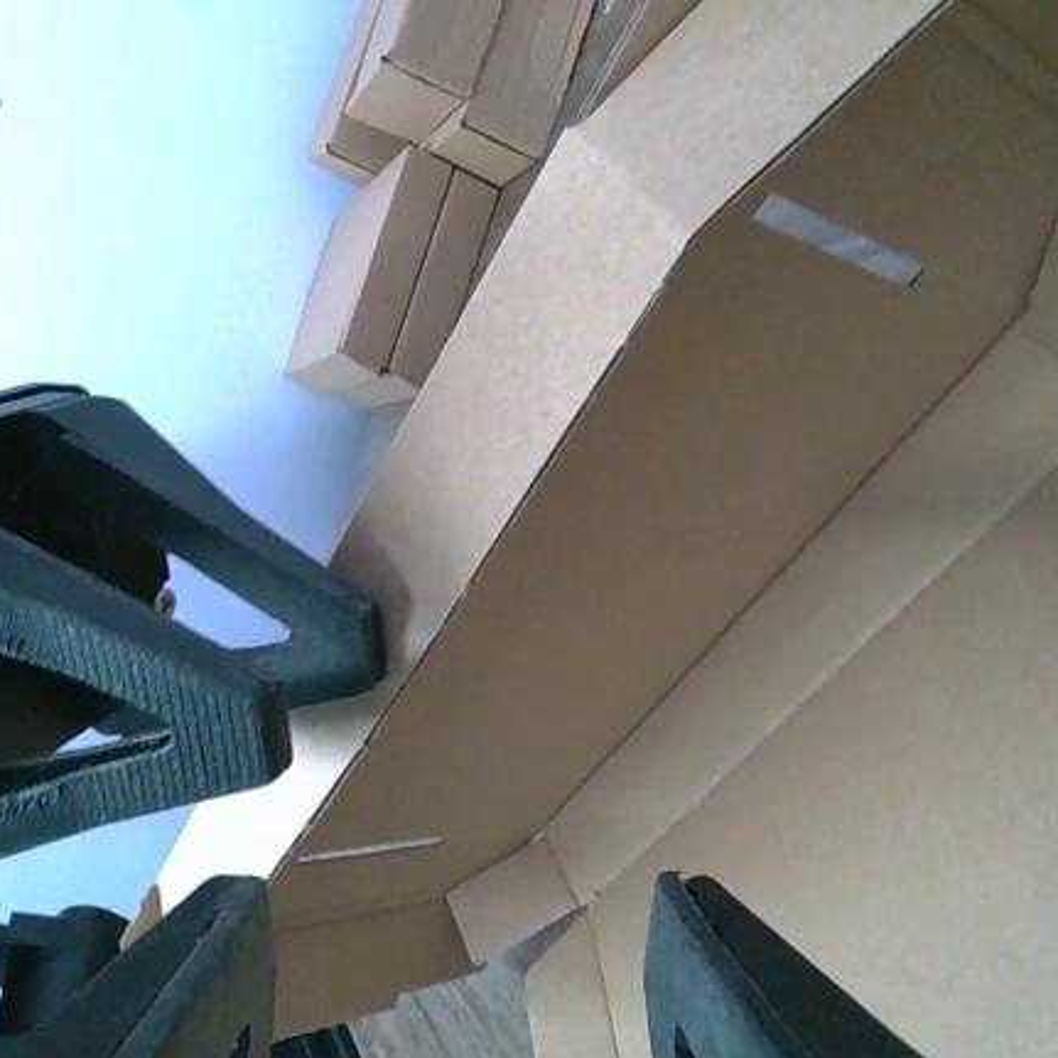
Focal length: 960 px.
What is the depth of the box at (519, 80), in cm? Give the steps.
Physical size ≈ 4.8 cm
Opposite edges: (484, 61), (560, 103)
Apparent size = √((560 − 484)² + (103 − 61)²) = 87 px
Distance = focal length × physical size ÷ apparent size = 960 × 4.8 ÷ 87 = 53.0 cm
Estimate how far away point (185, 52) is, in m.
0.713
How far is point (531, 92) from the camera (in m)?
0.540
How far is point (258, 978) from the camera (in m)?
0.094
